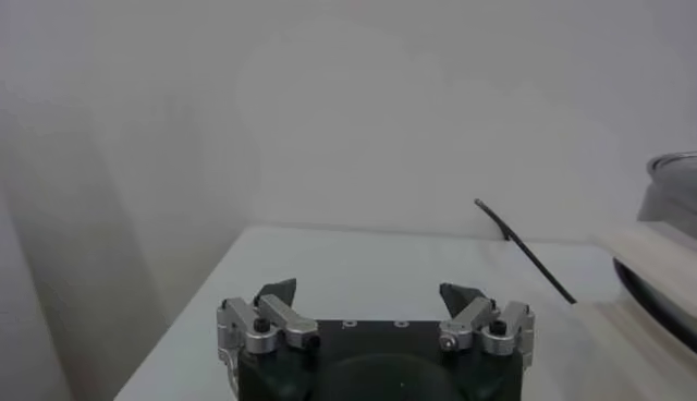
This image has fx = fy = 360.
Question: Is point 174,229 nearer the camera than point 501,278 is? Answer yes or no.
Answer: No.

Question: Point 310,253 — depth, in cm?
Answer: 53.2 cm.

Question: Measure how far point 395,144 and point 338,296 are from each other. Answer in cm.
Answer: 24.9 cm.

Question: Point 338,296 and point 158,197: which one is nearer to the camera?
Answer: Point 338,296.

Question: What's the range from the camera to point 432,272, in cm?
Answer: 49.6 cm.

